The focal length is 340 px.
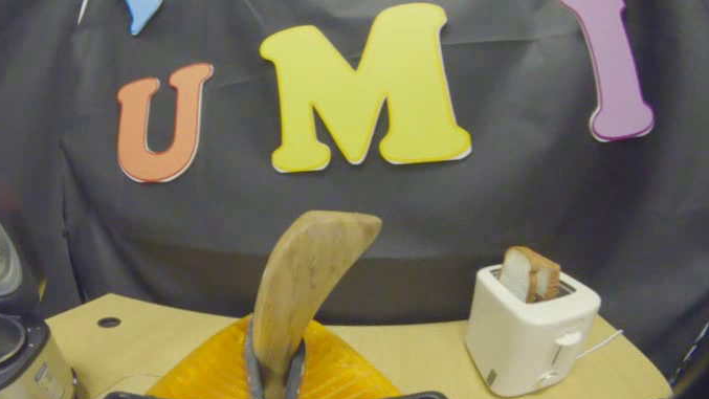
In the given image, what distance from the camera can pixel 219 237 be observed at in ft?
2.137

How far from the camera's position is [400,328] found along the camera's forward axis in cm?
62.0

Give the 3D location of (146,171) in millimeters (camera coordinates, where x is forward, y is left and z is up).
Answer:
(700, 485, 76)

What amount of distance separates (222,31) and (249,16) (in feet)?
0.257

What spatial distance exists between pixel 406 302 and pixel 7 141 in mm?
1190

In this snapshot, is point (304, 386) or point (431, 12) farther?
point (431, 12)

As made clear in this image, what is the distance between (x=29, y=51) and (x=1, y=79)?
151 millimetres

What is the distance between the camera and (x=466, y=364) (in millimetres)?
473

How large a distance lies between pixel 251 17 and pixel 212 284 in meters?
0.668

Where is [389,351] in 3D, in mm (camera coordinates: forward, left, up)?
(540, -74, -293)

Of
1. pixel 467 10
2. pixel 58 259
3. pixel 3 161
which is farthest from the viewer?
pixel 58 259

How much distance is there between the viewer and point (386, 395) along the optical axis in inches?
3.35

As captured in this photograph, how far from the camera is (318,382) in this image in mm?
89

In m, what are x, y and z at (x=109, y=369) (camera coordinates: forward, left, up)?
(0.396, 0.382, -0.336)

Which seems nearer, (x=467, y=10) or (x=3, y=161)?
(x=467, y=10)

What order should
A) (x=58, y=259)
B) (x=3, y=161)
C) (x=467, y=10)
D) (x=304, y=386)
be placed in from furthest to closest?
1. (x=58, y=259)
2. (x=3, y=161)
3. (x=467, y=10)
4. (x=304, y=386)

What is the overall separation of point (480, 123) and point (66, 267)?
46.67 inches

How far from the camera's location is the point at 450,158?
1.736 feet

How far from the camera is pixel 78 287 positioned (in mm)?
805

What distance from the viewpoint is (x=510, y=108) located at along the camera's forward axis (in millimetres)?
488

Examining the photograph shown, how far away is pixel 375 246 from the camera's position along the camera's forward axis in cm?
58.3

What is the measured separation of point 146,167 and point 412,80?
62.6cm

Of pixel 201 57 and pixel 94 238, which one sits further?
pixel 94 238
